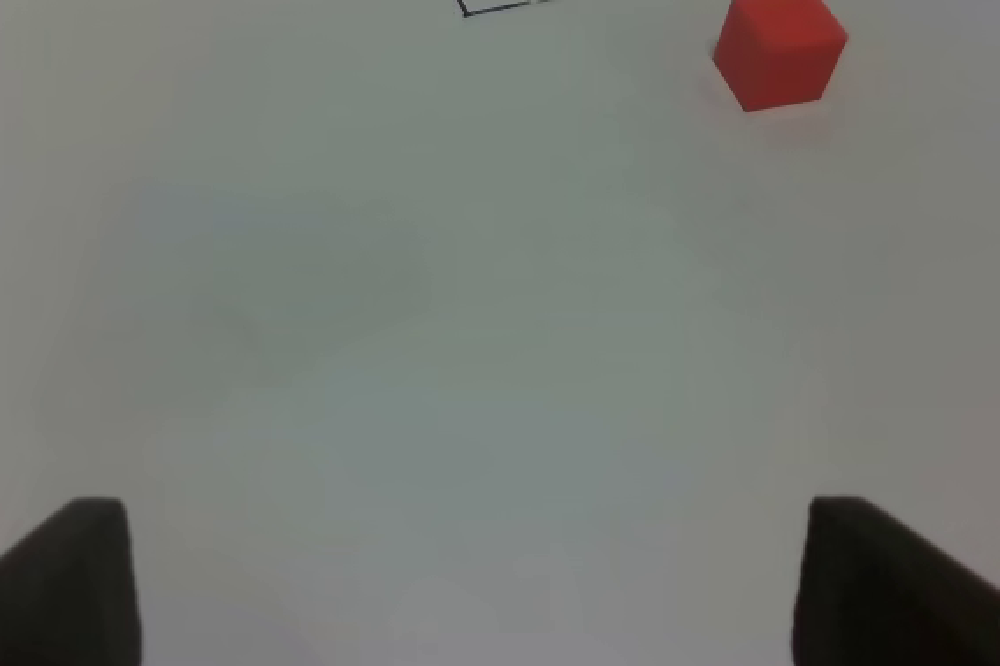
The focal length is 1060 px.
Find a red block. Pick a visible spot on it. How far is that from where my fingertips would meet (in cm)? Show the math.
Where the fingertips would meet: at (476, 533), depth ~ 12.4 cm
Red block: at (779, 48), depth ~ 47.0 cm
Forward = object depth - fingertip depth = 47.0 - 12.4 = 34.6 cm
Right of the fingertips ~ 14.2 cm
Down from the fingertips ~ -12.9 cm
Total distance = sqrt(forward**2 + right**2 + down**2) = sqrt(34.6**2 + 14.2**2 + (-12.9)**2) = 39.6 cm
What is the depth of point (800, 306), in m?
0.433
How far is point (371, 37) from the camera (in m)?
0.524
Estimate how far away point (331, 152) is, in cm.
47.7
